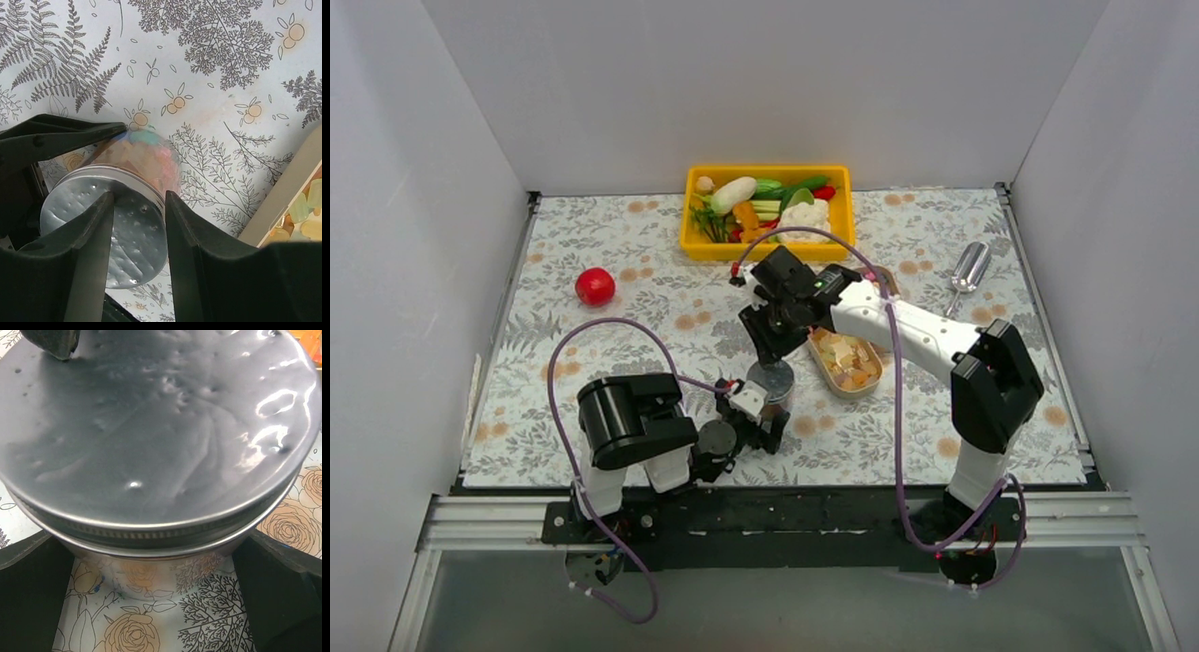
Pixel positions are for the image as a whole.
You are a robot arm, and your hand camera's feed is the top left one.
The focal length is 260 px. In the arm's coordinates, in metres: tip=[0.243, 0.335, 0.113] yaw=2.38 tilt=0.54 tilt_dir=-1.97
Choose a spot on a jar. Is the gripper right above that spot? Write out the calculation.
Jar: at (163, 169)
Going straight down, the gripper lands at: (140, 196)
Gap right in the image ≈ 0.006 m
Gap up in the image ≈ -0.006 m, ignoring height (the point only appears above the landing spot because of the viewpoint)
Image right, in the arm's axes = (cos(yaw), sin(yaw)) = (cos(2.38), sin(2.38)) = (-0.724, 0.690)
Image up, in the arm's axes = (-sin(yaw), cos(yaw)) = (-0.690, -0.724)
Move = gap right × image right + gap up × image up = 0.006 × (-0.724, 0.690) + (-0.006) × (-0.690, -0.724) = (0.000, 0.008) m
New position = tip + move = (0.243, 0.335) + (0.000, 0.008) = (0.243, 0.343) m
Length of the move = √(0.000² + 0.008²) = 0.008 m
Lined up (within 0.02 m)? 0.008 < 0.02, so yes
